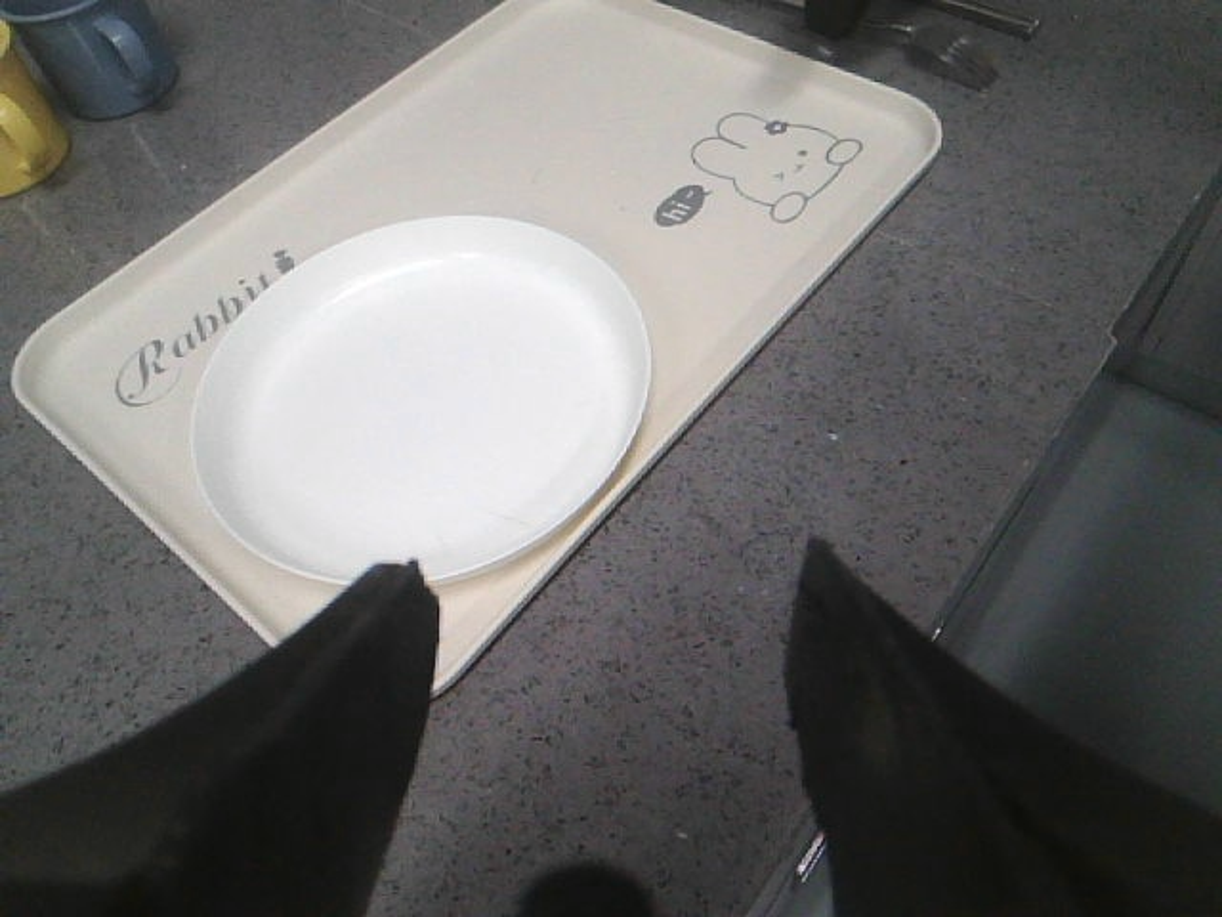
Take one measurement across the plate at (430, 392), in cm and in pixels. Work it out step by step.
Actual span ≈ 18.1 cm
Edges: (197, 399), (646, 399)
Apparent span = 646 - 197 = 449 px
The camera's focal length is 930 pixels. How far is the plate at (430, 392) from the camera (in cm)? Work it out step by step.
Distance = focal length · actual span / apparent span = 930 · 18.1 / 449 = 37.5 cm
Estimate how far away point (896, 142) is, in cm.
45.6
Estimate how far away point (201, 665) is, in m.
0.334
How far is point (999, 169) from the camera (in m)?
0.442
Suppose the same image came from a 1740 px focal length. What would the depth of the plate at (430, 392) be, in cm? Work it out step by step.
Distance = focal length · actual span / apparent span = 1740 · 18.1 / 449 = 70.1 cm
